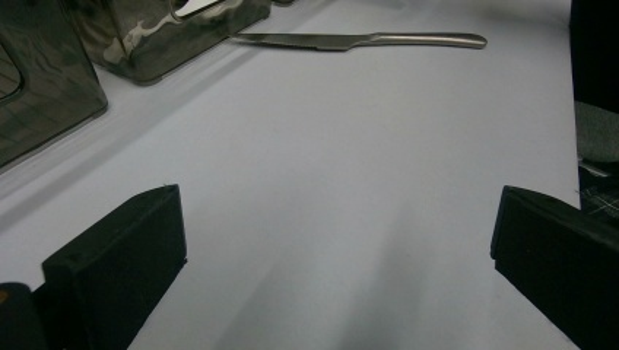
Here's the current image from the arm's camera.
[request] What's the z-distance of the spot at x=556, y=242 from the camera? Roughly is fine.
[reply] I'd estimate 7cm.
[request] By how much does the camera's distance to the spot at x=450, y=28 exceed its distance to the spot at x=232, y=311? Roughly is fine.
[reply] Estimated 19cm.
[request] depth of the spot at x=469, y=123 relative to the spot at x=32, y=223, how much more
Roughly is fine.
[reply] About 8cm further away.
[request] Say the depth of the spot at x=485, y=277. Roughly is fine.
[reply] The depth is 14cm.
